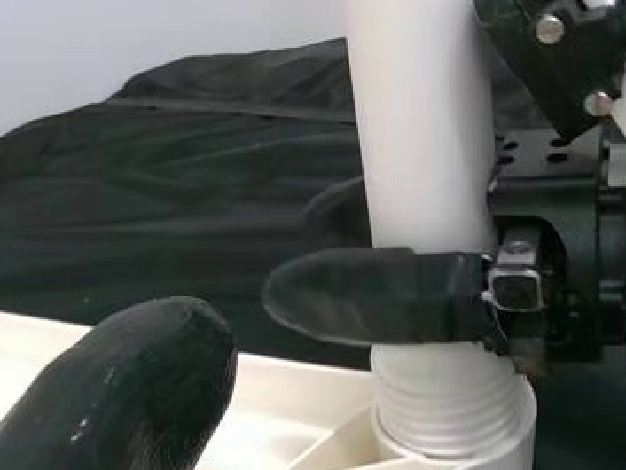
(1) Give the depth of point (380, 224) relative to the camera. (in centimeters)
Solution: 20.3 cm from the camera.
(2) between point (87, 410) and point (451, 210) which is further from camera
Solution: point (451, 210)
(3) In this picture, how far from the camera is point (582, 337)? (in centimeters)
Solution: 18.0 cm or so.
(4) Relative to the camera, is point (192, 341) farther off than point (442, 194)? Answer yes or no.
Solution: no
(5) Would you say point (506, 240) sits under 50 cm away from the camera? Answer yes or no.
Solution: yes
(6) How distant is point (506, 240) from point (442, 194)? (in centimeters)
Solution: Roughly 2.1 cm in a straight line.
